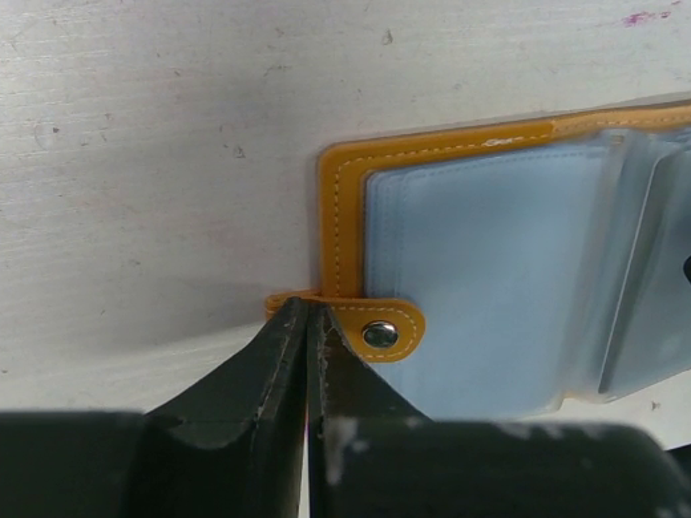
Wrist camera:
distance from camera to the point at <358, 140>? Roughly 0.131 meters
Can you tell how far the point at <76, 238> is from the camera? Roughly 0.126 meters
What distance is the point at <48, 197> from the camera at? Roughly 0.118 meters
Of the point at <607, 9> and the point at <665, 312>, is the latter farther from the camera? Yes
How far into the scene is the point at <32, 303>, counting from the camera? Roughly 0.132 meters
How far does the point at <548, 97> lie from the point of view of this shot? Roughly 0.139 meters
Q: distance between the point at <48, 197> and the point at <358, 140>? Roughly 0.068 meters
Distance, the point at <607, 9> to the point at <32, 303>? Roughly 0.149 meters
